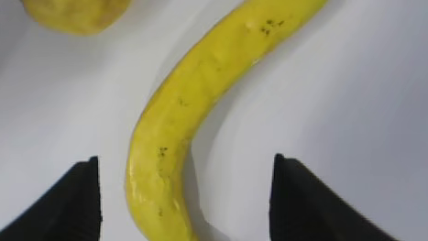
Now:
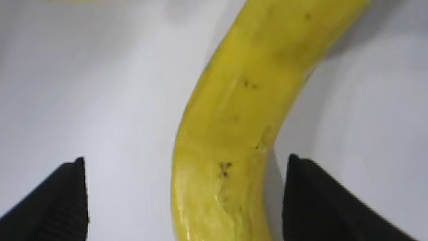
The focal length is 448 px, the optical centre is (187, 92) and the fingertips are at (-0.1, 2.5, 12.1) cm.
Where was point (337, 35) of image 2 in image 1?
[233, 82]
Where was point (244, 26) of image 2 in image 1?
[183, 69]
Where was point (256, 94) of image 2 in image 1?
[185, 109]
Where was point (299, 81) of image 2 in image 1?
[210, 104]
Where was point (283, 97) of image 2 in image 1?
[200, 112]
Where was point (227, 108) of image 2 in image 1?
[168, 115]
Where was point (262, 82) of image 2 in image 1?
[190, 103]
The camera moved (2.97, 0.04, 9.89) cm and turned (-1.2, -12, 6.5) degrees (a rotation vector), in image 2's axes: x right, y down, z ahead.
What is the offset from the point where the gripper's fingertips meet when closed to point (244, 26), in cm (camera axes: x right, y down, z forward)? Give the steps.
Same point in image 1: (183, 69)
Lens distortion: small
Corrected for the turn = (183, 69) rotated by (1.2, 12, -6.5) degrees = (275, 54)
Shift in x = 275 - 244 = 31 px
Pixels from centre = 275 - 187 = 88 px
Depth = (focal length · move right - pixels from centre · move ahead) / shift = (448 · 2.97 - 88 · 9.89) / 31 = (1330.56 - 870.32) / 31 = 460.24 / 31 = 14.8 cm
Right of the camera = (x - centre x) · depth / focal length = (244 - 187) · 14.8 / 448 = 1.9 cm
Down from the camera = (y - centre y) · depth / focal length = (26 - 92) · 14.8 / 448 = -2.2 cm
Offset = (right, down, depth) - fingertips = (1.9, -2.2, 14.8) - (-0.1, 2.5, 12.1) = (2.0, -4.7, 2.7) cm
Is that point where the fingertips would close? no
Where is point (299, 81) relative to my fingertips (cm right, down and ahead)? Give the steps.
Same point in image 1: (210, 104)
Lens distortion: small
Corrected for the turn = (210, 104) rotated by (1.2, 12, -6.5) degrees = (307, 87)
Shift in x = 307 - 299 = 8 px, too small to triangulate
Depth ≈ 14.3 cm
Right of the camera = (x - centre x) · depth / focal length = (299 - 187) · 14.3 / 448 = 3.6 cm
Down from the camera = (y - centre y) · depth / focal length = (81 - 92) · 14.3 / 448 = -0.4 cm
Offset = (right, down, depth) - fingertips = (3.6, -0.4, 14.3) - (-0.1, 2.5, 12.1) = (3.7, -2.9, 2.2) cm
Is that point where the fingertips would close? no
